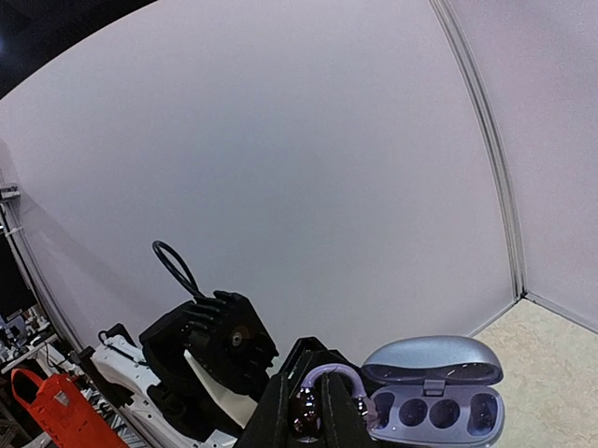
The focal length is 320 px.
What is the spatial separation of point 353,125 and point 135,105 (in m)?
0.404

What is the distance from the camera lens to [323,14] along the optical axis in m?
0.529

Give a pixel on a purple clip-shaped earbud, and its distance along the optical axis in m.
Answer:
[323,371], 0.089 m

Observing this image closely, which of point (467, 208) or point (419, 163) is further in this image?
point (467, 208)

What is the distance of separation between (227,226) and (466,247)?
1.735 ft

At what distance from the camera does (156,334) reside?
21.6cm

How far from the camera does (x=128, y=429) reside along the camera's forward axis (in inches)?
29.51

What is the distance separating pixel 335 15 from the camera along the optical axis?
0.534 metres

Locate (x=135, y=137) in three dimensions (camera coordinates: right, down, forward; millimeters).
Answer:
(-293, -151, 500)

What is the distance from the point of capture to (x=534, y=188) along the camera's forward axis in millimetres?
567

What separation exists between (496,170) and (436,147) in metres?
0.182

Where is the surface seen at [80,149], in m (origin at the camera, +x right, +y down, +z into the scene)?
(-0.405, -0.135, 0.482)

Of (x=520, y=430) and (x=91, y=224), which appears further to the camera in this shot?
(x=91, y=224)

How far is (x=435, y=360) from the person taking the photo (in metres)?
0.107

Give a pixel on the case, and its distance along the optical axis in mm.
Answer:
[434, 395], 111 mm

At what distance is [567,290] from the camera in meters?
0.547

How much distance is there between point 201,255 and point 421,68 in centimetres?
58.1

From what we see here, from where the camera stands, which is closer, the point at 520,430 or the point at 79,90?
the point at 520,430

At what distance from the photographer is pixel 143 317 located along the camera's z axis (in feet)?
1.805
